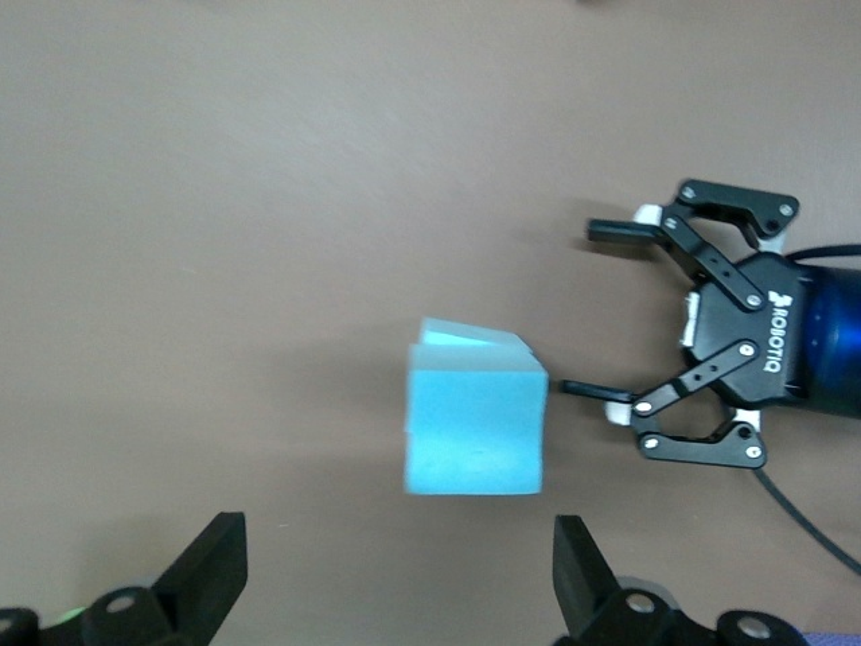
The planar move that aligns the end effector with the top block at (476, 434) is twenty-eight millimetres right and twelve millimetres up.
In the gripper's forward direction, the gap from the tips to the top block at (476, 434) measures sixty-one millimetres.
